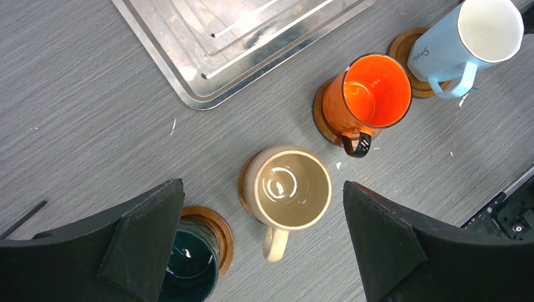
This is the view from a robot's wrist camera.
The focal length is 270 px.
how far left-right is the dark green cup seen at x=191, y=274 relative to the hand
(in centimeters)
9.5 cm to the left

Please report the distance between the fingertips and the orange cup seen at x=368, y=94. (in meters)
approximately 0.308 m

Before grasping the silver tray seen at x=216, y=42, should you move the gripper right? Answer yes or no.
no

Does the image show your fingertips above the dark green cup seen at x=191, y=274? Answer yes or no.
yes

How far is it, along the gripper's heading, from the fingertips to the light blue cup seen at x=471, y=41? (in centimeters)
approximately 20.9 cm

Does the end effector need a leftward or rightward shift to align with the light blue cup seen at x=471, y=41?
right

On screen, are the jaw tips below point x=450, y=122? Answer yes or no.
yes

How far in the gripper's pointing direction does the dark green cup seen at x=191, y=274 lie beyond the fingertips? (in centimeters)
approximately 2.4 cm

